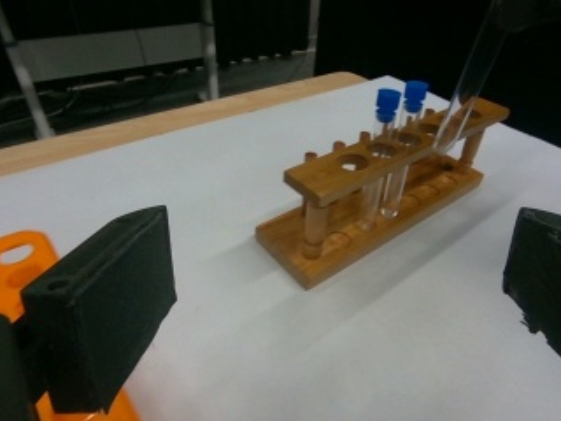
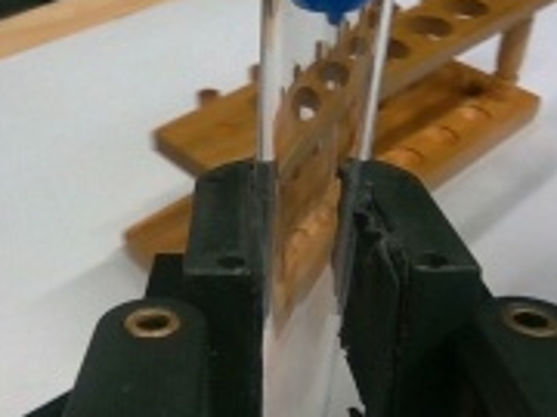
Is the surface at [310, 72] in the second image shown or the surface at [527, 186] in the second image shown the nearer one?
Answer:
the surface at [310, 72] in the second image shown
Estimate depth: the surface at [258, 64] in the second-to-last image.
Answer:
approx. 2.50 metres
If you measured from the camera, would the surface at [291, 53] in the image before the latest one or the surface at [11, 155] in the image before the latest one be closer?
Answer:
the surface at [11, 155] in the image before the latest one
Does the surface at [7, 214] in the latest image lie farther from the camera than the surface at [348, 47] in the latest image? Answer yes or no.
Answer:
yes
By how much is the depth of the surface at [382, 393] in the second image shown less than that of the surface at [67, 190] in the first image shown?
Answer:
0.28 metres
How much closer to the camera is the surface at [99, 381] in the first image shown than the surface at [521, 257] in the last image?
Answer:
0.24 metres
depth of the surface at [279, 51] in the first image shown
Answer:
approx. 2.57 metres
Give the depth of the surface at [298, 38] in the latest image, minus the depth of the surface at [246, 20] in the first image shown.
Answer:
-2.24 metres
